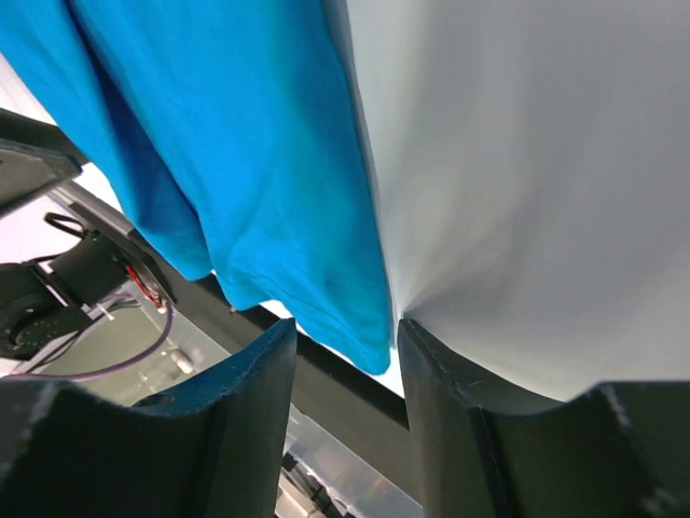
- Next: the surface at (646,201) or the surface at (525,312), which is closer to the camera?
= surface at (646,201)
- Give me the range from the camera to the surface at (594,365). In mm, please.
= 108
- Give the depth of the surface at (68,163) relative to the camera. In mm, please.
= 247
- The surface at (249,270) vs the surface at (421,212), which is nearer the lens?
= surface at (421,212)
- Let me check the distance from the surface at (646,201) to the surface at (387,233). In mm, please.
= 68
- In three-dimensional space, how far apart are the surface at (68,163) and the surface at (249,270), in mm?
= 149
